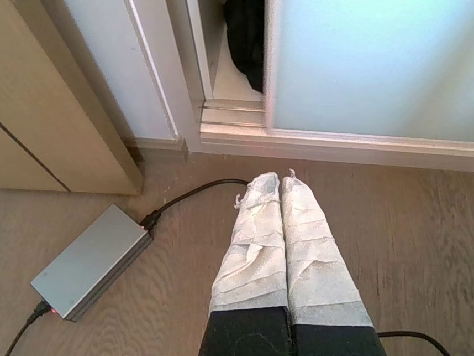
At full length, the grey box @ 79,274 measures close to 0.215 metres.
